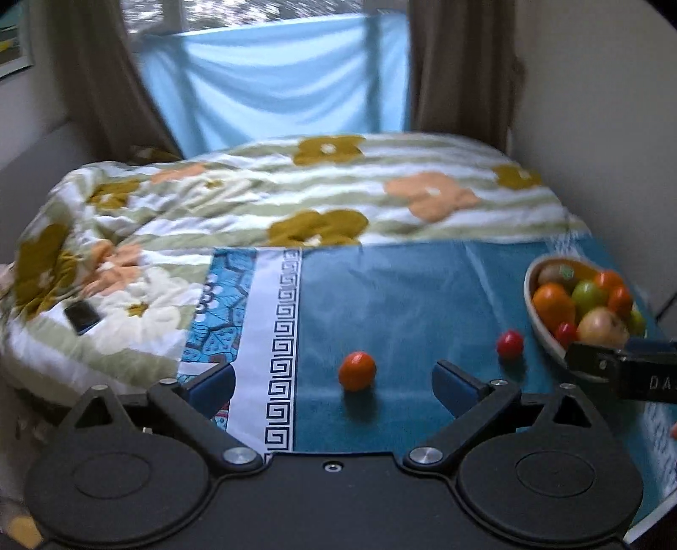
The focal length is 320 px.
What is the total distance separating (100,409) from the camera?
7.5cm

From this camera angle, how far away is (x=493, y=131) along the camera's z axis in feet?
4.176

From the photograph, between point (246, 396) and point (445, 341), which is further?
point (445, 341)

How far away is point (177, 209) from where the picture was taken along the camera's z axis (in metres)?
0.905

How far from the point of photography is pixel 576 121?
0.766m

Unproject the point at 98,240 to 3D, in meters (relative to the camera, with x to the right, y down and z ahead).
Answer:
(-0.717, -0.162, 0.760)

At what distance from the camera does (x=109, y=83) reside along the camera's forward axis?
96.5 cm

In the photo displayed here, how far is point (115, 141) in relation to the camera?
1.224m

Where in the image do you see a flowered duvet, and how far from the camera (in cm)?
(296, 191), 93.3 cm

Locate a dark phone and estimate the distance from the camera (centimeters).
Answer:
[83, 317], 61.0 centimeters

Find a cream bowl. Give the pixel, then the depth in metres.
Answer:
(529, 288), 0.315 metres

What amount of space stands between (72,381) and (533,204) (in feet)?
4.338

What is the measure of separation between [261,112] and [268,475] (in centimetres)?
162.8

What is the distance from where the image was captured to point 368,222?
2.586ft

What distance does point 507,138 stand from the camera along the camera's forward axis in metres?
1.245

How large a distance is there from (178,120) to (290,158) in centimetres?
77.0

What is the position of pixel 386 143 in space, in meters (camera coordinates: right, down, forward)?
(0.205, -0.577, 1.108)

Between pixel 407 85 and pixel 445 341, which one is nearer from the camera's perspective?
pixel 445 341

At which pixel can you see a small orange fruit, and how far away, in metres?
(358,371), 0.269 metres

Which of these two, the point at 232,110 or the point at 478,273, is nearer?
the point at 478,273

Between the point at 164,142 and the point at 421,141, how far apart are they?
124.1cm

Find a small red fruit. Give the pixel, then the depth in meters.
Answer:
(510, 344), 0.281 meters

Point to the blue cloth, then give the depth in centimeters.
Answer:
(415, 296), 36.2 centimeters
